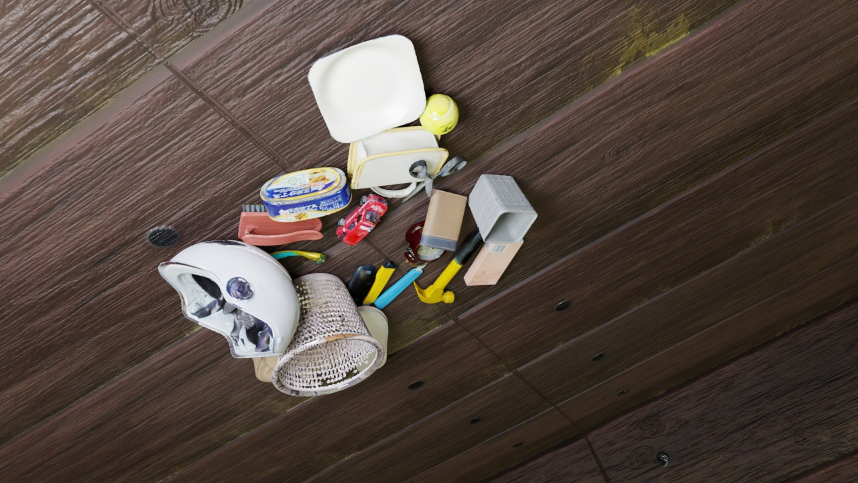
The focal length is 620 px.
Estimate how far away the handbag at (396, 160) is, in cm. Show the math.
Edge pixels: (350, 185), (448, 151)
Real size across the line of sight ≈ 18.3 cm
Size in pixels = √((448 - 350)² + (185 - 151)²) = 104 px
Depth = focal length · real size / size in pixels = 620 · 18.3 / 104 = 109.1 cm
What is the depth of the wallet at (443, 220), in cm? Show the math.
Edge pixels: (449, 192), (436, 248)
Real size across the line of sight ≈ 11.4 cm
Size in pixels = √((449 - 436)² + (248 - 192)²) = 57 px
Depth = focal length · real size / size in pixels = 620 · 11.4 / 57 = 124.0 cm
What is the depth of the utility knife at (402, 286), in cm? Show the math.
Edge pixels: (375, 307), (424, 264)
Real size across the line of sight ≈ 14.8 cm
Size in pixels = √((424 - 375)² + (307 - 264)²) = 65 px
Depth = focal length · real size / size in pixels = 620 · 14.8 / 65 = 141.2 cm
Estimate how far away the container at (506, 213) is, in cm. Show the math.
Edge pixels: (501, 174), (501, 242)
Real size across the line of sight ≈ 13.4 cm
Size in pixels = 242 - 174 = 68 px
Depth = focal length · real size / size in pixels = 620 · 13.4 / 68 = 122.2 cm
